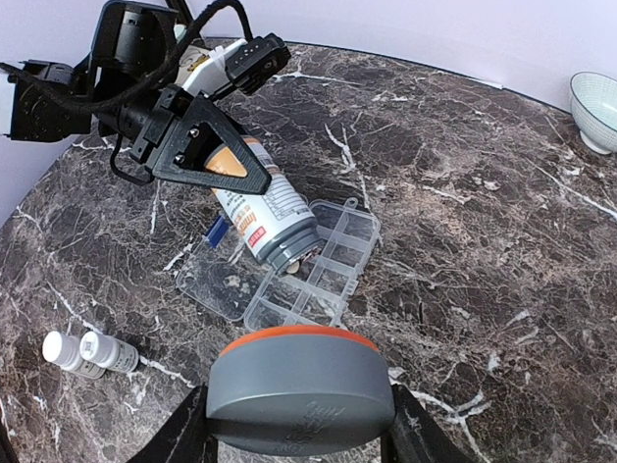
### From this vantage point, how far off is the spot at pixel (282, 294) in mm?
273mm.

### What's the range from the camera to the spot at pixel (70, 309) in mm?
309mm.

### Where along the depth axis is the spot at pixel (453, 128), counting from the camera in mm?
335mm.

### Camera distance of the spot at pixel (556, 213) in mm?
257mm.

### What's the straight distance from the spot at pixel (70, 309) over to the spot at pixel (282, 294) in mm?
255mm.

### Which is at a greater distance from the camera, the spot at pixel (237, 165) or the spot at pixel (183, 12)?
The spot at pixel (183, 12).

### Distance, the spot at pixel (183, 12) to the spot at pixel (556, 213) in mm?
783mm.

